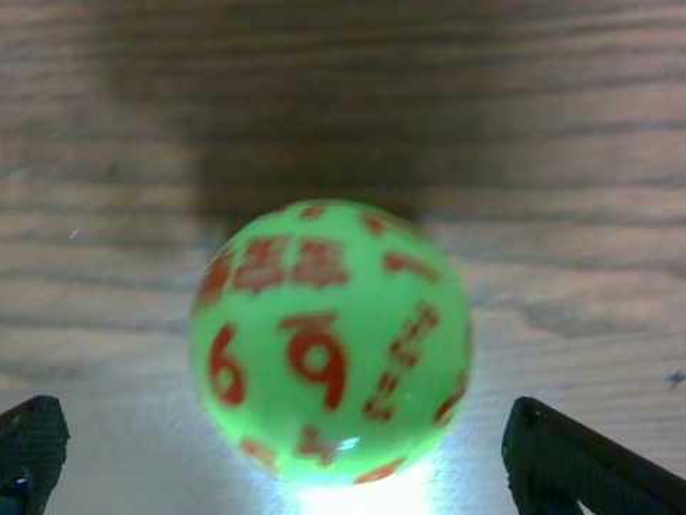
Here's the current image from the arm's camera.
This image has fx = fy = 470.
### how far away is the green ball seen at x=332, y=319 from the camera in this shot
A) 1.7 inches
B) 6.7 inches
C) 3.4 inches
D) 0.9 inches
C

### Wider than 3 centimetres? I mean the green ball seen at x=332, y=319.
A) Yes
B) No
A

